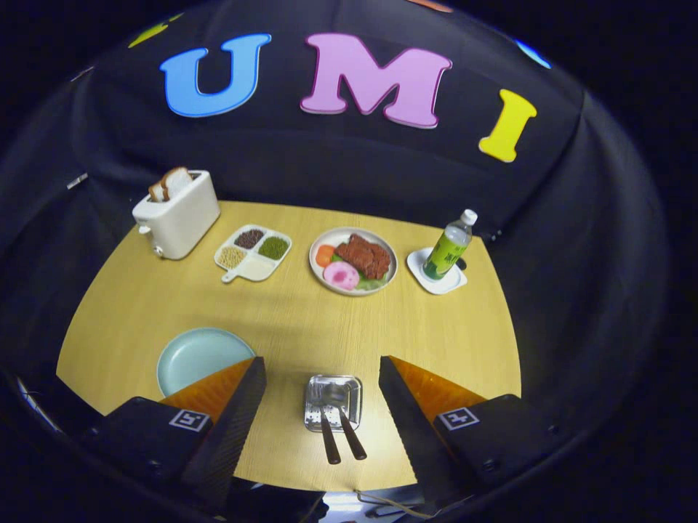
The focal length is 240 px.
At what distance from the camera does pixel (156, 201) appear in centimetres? 41.6
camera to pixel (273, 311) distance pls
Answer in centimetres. 44.0
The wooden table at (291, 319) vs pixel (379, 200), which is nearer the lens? wooden table at (291, 319)
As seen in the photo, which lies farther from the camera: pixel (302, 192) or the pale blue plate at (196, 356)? pixel (302, 192)
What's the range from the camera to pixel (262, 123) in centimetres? 49.9
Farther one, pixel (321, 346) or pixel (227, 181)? pixel (227, 181)
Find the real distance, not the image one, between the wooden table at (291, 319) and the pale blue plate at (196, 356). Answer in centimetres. 20.2
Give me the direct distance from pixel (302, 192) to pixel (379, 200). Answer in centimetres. 23.7
